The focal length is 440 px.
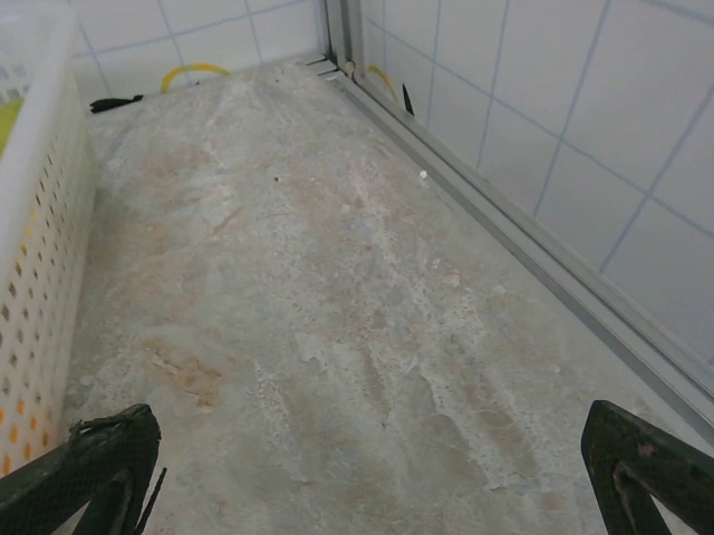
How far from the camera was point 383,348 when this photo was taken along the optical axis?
0.714 ft

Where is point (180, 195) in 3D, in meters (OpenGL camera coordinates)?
(-0.127, 0.051, -0.306)

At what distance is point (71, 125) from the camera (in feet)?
0.823

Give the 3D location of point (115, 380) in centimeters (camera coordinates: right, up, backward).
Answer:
(-12.1, -5.6, -21.4)

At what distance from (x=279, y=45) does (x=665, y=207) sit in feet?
1.320

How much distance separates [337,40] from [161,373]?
1.306 feet

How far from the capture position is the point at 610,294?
276mm

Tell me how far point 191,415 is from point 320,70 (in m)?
0.381

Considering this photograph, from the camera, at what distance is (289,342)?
0.731 feet

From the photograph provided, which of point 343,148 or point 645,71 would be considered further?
point 343,148

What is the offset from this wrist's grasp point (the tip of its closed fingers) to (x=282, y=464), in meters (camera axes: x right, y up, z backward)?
(-0.035, -0.048, -0.089)

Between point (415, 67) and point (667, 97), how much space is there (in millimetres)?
237

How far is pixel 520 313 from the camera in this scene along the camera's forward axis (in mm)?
226

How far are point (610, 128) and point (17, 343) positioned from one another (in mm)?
303

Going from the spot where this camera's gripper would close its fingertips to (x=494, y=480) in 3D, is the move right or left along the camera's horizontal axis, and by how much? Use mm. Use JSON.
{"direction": "right", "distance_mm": 52}

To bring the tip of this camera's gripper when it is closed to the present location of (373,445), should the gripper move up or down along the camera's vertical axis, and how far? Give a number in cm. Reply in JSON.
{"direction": "down", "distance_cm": 4.1}

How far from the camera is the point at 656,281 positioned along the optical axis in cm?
25.9

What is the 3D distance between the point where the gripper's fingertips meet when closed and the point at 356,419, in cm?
10.5

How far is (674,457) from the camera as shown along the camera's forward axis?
6.8 centimetres

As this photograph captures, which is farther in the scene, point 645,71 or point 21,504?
point 645,71

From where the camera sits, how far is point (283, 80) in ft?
1.347

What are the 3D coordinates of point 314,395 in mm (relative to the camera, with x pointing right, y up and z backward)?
(-22, -59, -204)

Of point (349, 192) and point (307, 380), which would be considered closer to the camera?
point (307, 380)

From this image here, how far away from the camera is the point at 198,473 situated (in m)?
0.183

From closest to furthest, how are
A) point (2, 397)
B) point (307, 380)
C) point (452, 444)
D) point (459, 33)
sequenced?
point (2, 397)
point (452, 444)
point (307, 380)
point (459, 33)

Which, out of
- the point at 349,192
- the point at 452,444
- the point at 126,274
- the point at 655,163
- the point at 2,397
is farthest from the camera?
the point at 349,192

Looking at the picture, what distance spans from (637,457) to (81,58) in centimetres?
49.7
